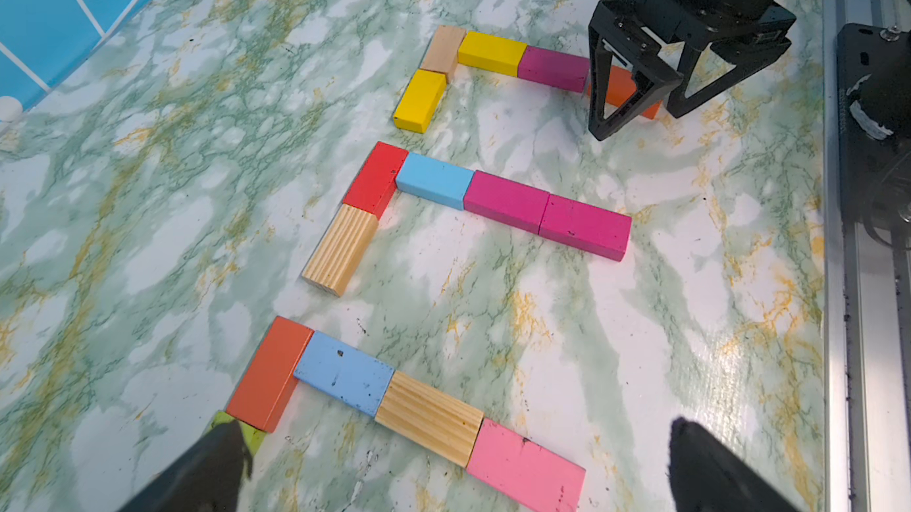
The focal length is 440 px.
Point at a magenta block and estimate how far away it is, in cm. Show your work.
Location: (594, 229)
Opposite edges: (542, 215), (628, 239)
Size in pixels = √((628 - 542)² + (239 - 215)²) = 89 px
True size ≈ 6.0 cm
Distance from the camera = focal length · true size / size in pixels = 440 · 6.0 / 89 = 29.7 cm
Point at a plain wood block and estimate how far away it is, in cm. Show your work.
Location: (419, 412)
Opposite edges: (384, 396), (475, 440)
Size in pixels = √((475 - 384)² + (440 - 396)²) = 101 px
True size ≈ 5.8 cm
Distance from the camera = focal length · true size / size in pixels = 440 · 5.8 / 101 = 25.3 cm
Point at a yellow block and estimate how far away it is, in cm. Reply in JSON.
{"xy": [428, 83], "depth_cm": 40.1}
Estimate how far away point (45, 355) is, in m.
0.32
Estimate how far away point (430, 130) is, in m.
0.39
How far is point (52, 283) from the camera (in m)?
0.35
